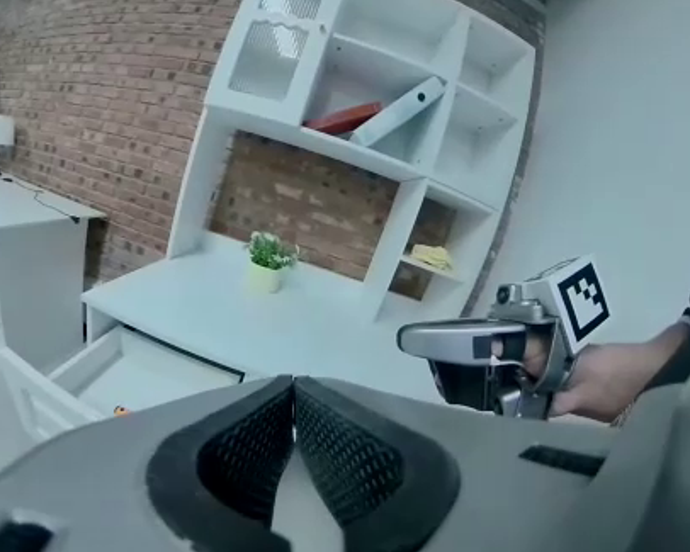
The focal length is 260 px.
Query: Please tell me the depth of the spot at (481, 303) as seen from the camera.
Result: 1226 millimeters
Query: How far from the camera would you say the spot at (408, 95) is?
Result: 673 millimeters
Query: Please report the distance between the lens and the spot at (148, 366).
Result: 522 millimeters
